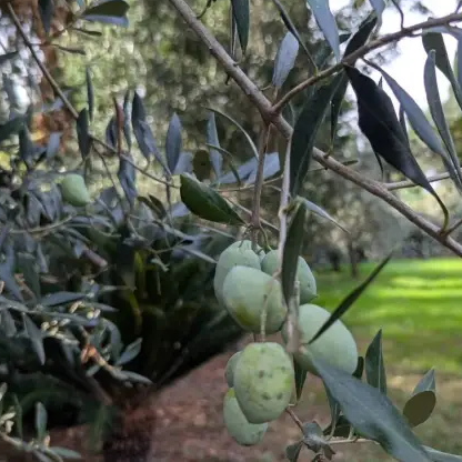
The real-world distance between the thin twig at (259, 182) and the cluster of olives at (268, 318) is approximately 0.05 metres.
In camera coordinates, the cluster of olives has a depth of 0.30 metres.
As for the green olive fruit at (263, 381) and the thin twig at (259, 182), the farther away is the thin twig.
The spot at pixel (297, 176) lies at roughly 0.32 metres from the camera.
As the crow flies, the spot at pixel (297, 176) to the spot at pixel (259, 309) is 0.05 metres.
